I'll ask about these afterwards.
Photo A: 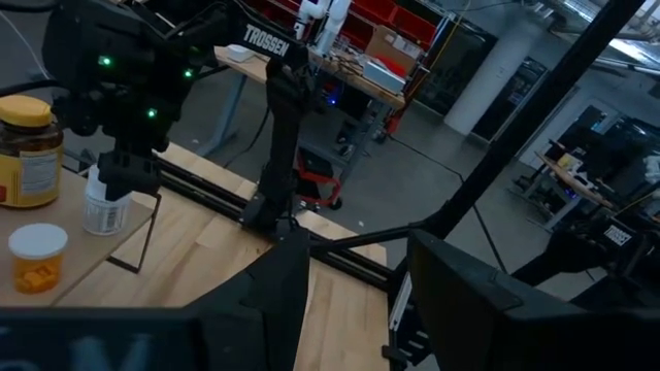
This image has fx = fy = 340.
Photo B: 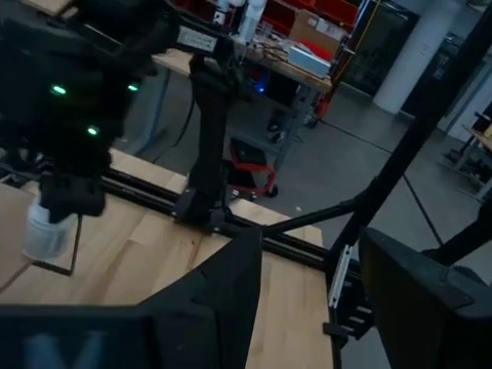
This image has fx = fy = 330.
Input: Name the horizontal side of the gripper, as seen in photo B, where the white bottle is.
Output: left
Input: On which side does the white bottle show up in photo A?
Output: left
